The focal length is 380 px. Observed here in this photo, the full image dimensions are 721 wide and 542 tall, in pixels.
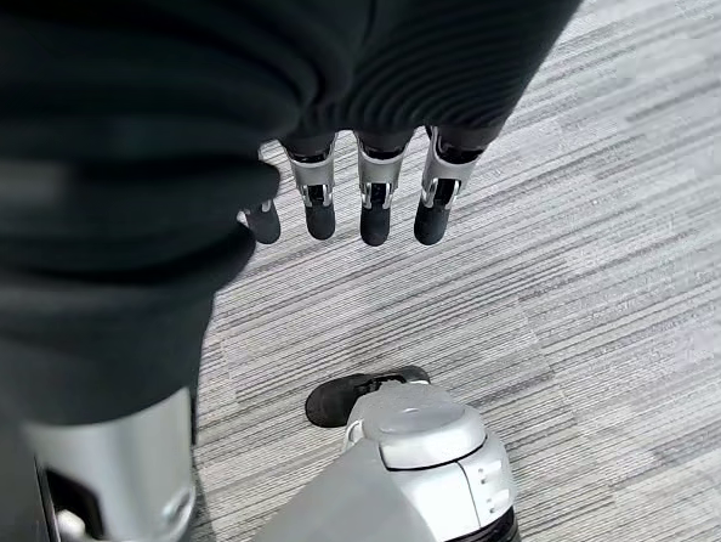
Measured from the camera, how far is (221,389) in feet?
1.80

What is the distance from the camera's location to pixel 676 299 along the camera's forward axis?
52.6 centimetres

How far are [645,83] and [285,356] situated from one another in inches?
25.73

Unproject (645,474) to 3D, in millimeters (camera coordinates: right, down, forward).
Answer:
(368, 263, 494)

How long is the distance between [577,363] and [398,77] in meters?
0.55

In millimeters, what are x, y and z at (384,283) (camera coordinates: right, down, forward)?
(34, 19, 559)

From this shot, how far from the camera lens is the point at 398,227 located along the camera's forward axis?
0.57m

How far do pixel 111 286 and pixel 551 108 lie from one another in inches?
26.07

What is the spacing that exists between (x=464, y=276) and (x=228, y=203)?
518 mm

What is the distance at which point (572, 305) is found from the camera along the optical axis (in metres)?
0.53

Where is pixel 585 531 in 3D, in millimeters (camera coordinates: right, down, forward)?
(290, 336, 486)

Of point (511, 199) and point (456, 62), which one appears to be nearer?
point (456, 62)

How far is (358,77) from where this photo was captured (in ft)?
0.26

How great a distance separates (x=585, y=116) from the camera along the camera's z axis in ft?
1.90

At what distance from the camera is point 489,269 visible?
1.802 feet

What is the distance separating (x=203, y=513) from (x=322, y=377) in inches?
10.10

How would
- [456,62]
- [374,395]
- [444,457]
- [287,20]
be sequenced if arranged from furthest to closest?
[374,395] > [444,457] > [456,62] > [287,20]

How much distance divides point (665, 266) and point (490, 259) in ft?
0.75

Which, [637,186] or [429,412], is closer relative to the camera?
[429,412]

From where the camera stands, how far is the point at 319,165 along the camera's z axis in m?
0.15

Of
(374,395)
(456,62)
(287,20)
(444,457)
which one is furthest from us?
(374,395)

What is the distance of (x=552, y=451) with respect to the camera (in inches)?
19.92

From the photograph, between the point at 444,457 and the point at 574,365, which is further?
the point at 574,365
